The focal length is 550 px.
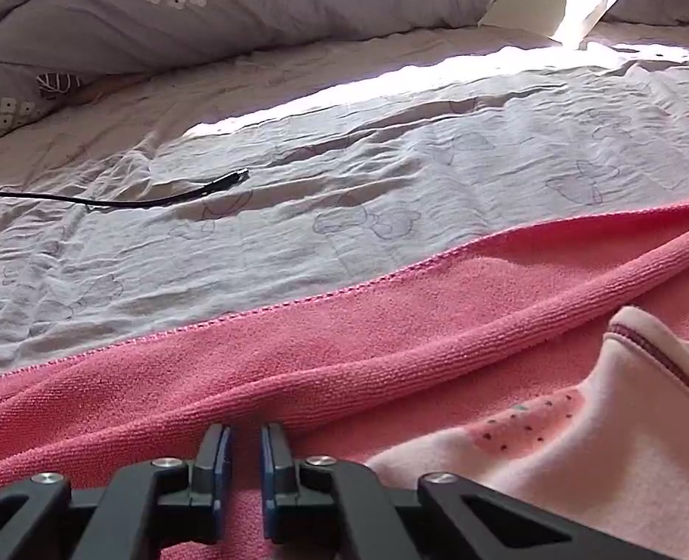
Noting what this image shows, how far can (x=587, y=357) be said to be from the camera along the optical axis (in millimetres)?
165

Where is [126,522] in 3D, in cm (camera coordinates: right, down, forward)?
(-3.3, 3.8, 7.5)

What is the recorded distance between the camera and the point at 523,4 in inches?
24.27

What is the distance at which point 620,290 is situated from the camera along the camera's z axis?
7.01 inches

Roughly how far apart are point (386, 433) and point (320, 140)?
0.893ft

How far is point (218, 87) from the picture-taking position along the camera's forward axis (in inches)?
22.77

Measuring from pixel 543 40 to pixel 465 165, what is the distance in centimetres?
36.4

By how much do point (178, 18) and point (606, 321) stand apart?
64.7 centimetres

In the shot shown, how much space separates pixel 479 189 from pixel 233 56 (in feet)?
1.69

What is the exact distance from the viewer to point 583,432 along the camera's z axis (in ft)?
0.42

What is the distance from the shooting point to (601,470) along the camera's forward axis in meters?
0.12

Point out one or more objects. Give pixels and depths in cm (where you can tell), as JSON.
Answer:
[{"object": "bunched grey quilt", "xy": [322, 1], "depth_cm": 64.2}, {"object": "black cable", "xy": [138, 200]}, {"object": "white box", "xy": [550, 5], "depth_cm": 59.2}]

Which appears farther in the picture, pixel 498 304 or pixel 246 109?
pixel 246 109

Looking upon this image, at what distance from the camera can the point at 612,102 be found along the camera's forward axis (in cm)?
38.7

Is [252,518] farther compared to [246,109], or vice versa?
[246,109]

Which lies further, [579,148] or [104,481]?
[579,148]

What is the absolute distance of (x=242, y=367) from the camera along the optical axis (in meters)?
0.18

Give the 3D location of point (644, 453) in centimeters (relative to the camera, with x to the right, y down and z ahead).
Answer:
(7.9, 4.2, 12.1)
